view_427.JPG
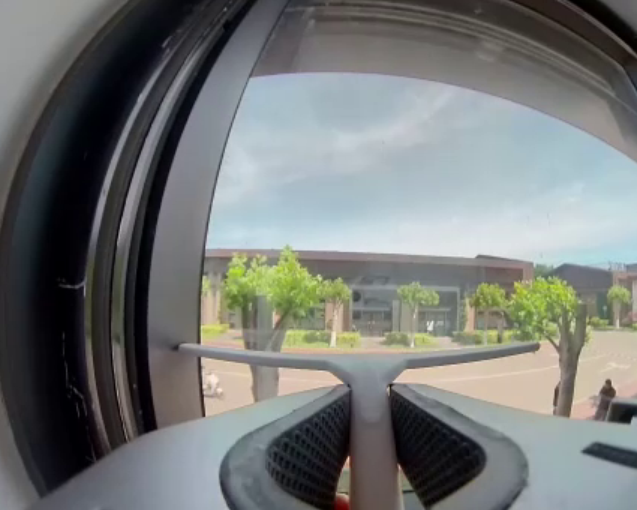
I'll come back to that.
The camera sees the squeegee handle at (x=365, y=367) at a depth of 10.2cm.
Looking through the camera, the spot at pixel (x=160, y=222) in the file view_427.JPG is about 14.0cm away.
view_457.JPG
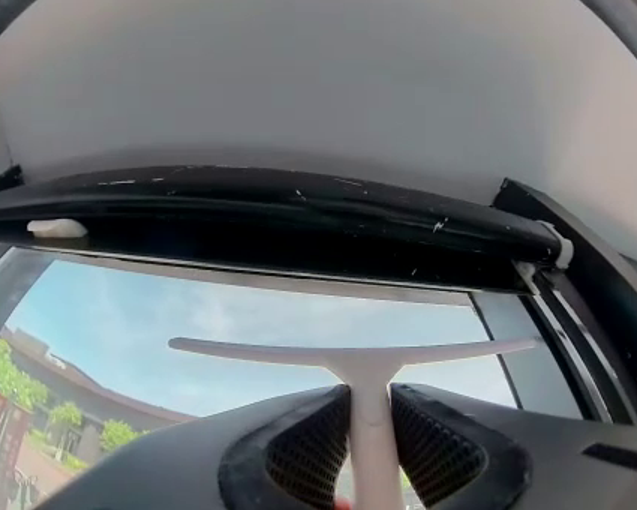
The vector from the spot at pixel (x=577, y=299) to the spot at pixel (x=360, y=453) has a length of 18.4cm.
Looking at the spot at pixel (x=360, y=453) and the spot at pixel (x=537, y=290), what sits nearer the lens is the spot at pixel (x=360, y=453).
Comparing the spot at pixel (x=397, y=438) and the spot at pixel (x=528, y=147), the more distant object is the spot at pixel (x=528, y=147).
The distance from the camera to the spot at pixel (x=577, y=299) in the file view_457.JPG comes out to 9.7cm.
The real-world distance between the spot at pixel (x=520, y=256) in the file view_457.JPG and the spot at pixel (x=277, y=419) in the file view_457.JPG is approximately 18.2cm.
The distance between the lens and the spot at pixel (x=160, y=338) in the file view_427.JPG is 13.2cm.
